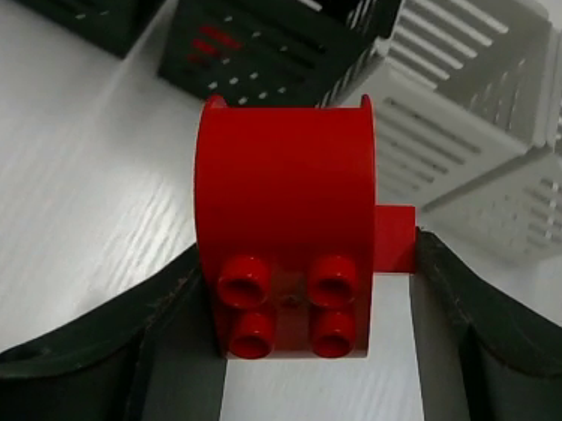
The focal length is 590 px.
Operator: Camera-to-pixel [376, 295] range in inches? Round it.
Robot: 12
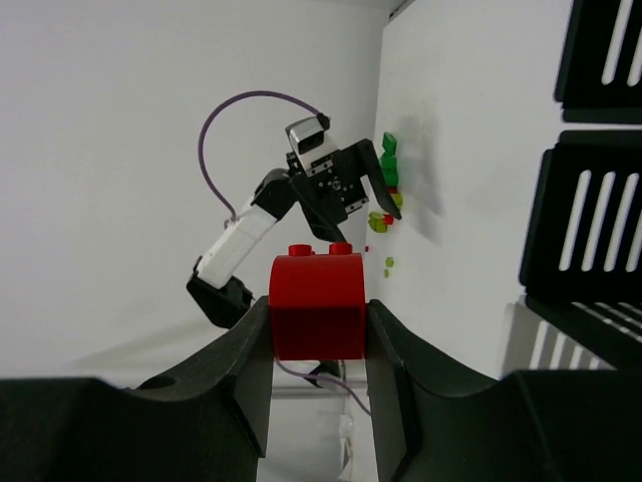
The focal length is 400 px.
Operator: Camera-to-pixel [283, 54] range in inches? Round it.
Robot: 39
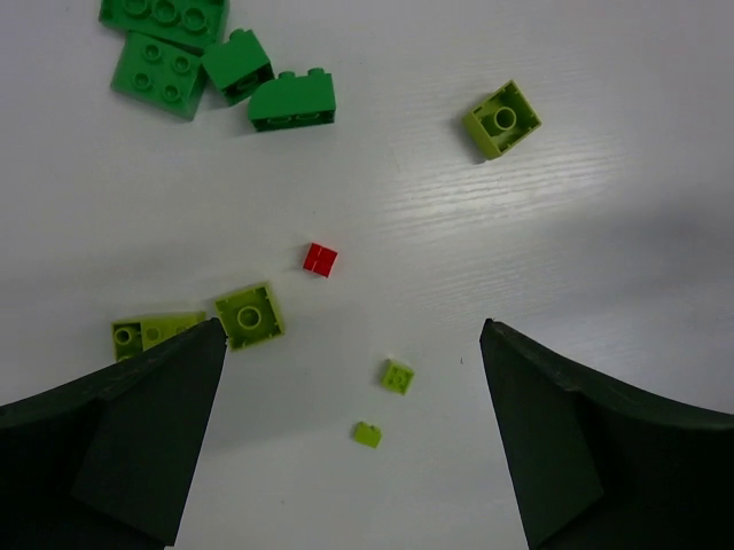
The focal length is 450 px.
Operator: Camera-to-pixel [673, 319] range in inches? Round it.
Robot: 12
